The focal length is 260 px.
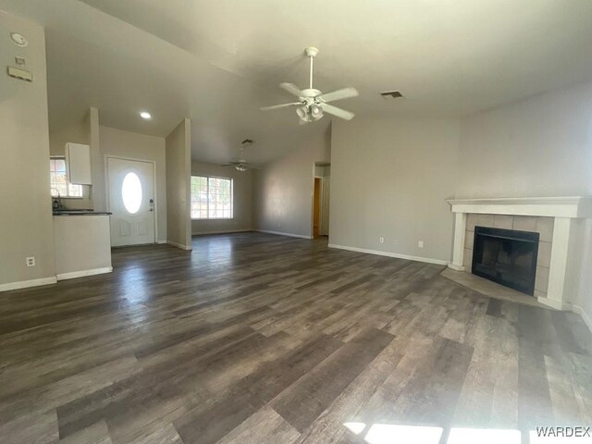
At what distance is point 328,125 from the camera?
7.11 metres

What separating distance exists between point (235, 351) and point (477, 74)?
161 inches

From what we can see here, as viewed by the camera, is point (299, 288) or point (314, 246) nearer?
point (299, 288)

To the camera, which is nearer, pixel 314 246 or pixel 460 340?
pixel 460 340

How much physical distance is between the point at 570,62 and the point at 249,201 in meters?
8.83

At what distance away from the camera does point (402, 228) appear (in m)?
5.43

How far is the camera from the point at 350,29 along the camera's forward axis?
8.53 feet

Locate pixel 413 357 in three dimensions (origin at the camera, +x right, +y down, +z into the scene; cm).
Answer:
(88, 102, 192)

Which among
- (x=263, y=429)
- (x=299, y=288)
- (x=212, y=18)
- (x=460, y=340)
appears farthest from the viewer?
(x=299, y=288)

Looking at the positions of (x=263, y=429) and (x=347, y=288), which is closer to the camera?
(x=263, y=429)

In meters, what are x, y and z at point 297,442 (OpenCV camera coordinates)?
(0.01, 1.05, 1.21)

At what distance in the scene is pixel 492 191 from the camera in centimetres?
416

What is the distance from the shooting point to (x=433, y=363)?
1.86 meters

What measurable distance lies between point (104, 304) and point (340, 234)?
4.93 meters

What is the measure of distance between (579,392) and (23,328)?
13.7ft

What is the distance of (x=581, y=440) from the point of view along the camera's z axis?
50.7 inches

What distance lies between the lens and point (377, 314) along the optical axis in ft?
8.68

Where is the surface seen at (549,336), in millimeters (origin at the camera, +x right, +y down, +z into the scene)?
(2303, 1036, 2320)

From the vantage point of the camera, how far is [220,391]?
1.53 meters

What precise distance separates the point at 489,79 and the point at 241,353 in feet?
13.8

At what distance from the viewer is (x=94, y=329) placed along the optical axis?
2215 millimetres

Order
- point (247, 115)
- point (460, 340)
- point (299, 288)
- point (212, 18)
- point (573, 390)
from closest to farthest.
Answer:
point (573, 390) < point (460, 340) < point (212, 18) < point (299, 288) < point (247, 115)

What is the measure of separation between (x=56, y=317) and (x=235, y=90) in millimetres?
4480
